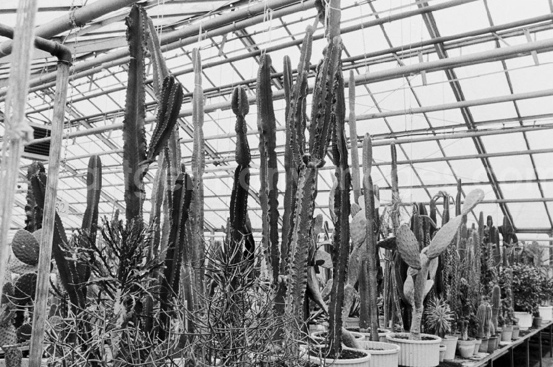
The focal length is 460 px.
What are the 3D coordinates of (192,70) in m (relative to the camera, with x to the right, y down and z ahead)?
(-1.55, -2.09, 8.57)

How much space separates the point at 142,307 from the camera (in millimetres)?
1606

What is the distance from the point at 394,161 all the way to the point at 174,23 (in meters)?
3.92

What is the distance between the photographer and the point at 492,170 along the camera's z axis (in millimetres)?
9595

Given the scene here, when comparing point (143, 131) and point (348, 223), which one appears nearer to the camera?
point (143, 131)

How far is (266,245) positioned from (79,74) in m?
6.67

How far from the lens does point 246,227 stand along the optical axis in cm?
223

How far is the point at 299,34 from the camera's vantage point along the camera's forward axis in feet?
26.0

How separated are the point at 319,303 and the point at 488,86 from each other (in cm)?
709

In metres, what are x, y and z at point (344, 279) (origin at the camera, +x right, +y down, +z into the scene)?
(0.34, 0.47, 2.27)

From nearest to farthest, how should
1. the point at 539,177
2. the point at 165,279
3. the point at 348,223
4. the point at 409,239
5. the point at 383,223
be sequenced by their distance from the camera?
the point at 165,279 < the point at 348,223 < the point at 409,239 < the point at 383,223 < the point at 539,177

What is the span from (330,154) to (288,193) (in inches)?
323

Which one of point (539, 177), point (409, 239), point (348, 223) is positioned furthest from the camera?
point (539, 177)

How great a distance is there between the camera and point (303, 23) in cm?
787

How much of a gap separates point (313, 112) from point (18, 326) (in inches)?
63.6

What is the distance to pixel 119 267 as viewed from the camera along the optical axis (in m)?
1.37

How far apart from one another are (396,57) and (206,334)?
7258 mm

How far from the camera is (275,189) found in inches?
84.4

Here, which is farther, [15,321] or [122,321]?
[15,321]

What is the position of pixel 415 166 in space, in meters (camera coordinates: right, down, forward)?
(3.04, -0.38, 10.05)

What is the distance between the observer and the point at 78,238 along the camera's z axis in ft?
4.88

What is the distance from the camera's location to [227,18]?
181 inches

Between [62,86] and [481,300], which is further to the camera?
[481,300]
